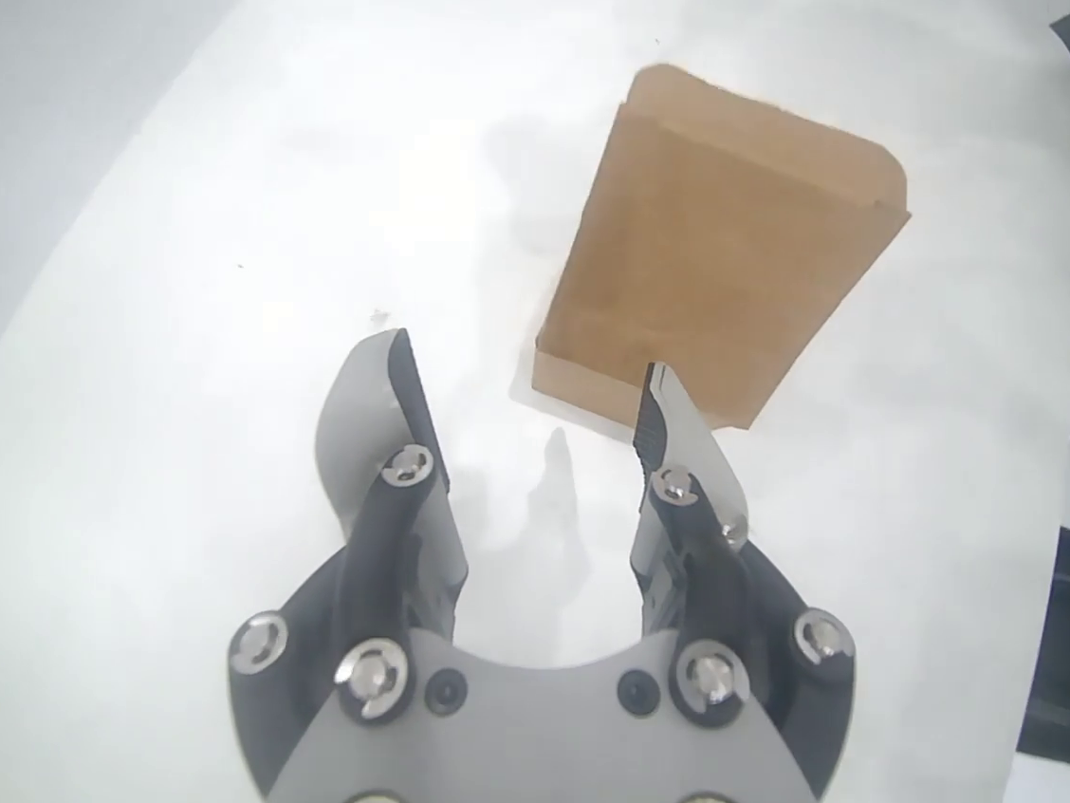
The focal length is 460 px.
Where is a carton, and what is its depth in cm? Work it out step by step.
Pixel: (728, 254)
Edges: (581, 220), (830, 315)
Size in the image = sqrt((830 - 581)^2 + (315 - 220)^2) = 267 px
True size ≈ 7.9 cm
Distance from the camera = focal length * true size / size in the image = 460 * 7.9 / 267 = 13.6 cm
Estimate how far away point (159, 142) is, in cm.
24.9
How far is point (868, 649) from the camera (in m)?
0.226
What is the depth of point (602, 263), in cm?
14.0
